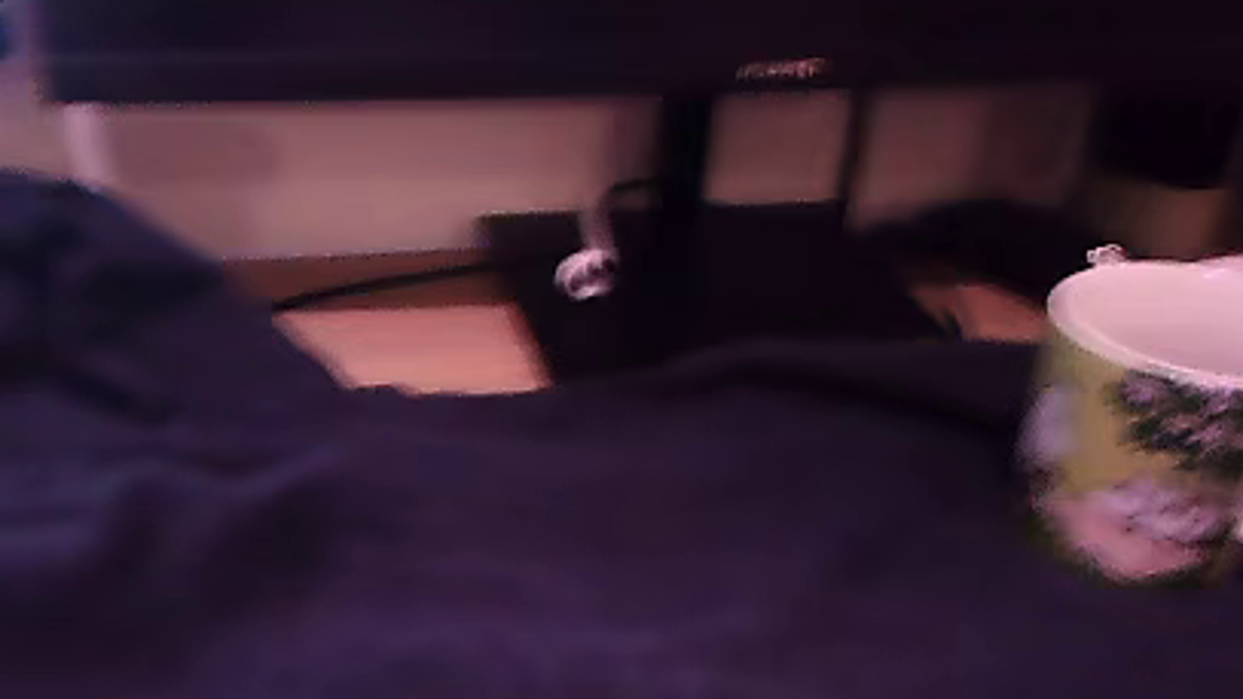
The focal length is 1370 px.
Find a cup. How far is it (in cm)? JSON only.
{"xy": [1183, 373], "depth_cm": 39.3}
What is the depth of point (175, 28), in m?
0.467
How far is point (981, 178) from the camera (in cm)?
71.2
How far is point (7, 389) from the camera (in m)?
0.470
